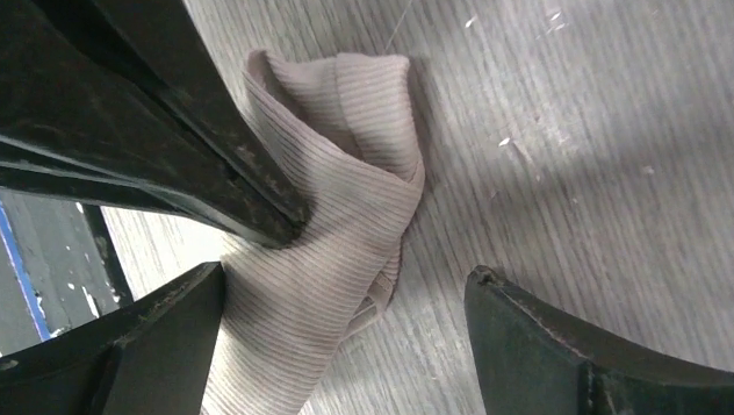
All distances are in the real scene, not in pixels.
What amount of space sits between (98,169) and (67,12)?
25mm

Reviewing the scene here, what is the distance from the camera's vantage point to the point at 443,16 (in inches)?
5.66

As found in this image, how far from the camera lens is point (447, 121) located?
0.148 m

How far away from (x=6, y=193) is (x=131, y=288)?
3.56 inches

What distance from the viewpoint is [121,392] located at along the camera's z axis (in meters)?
0.082

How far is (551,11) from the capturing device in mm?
132

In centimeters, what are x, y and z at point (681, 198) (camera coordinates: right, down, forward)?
(7.9, -0.2, 12.8)

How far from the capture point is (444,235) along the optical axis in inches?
6.09

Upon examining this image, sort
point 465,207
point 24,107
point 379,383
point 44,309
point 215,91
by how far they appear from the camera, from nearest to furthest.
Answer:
point 24,107
point 215,91
point 465,207
point 379,383
point 44,309

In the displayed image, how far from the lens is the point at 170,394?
10.5 centimetres

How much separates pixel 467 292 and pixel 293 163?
62mm

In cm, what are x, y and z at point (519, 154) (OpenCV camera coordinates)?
(4.3, -1.5, 14.2)

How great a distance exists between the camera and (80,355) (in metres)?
0.078

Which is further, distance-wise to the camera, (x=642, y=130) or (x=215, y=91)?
(x=642, y=130)

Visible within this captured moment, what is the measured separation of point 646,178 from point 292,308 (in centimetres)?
9.8

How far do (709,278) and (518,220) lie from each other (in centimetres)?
4.8

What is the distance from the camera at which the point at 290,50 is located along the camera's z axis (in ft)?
0.543

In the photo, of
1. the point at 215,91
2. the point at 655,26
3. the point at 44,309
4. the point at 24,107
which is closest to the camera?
the point at 24,107

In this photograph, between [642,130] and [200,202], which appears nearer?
[200,202]

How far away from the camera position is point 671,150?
0.127 metres

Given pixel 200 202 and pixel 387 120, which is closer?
pixel 200 202

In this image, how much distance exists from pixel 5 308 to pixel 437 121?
251 mm

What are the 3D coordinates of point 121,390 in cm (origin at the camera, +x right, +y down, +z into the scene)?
(-4.1, 3.1, 8.2)
